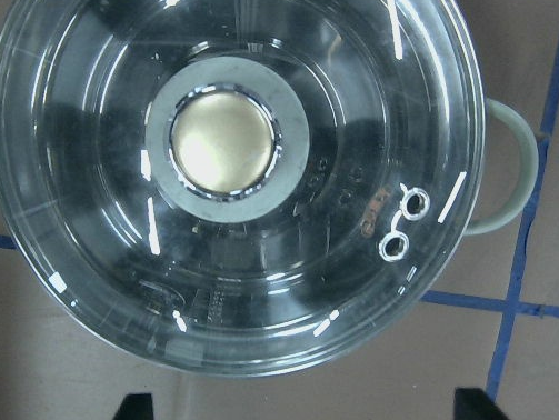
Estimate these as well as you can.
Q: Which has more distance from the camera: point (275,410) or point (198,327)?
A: Point (275,410).
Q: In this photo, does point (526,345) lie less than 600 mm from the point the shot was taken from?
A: Yep.
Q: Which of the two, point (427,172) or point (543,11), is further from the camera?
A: Point (543,11).
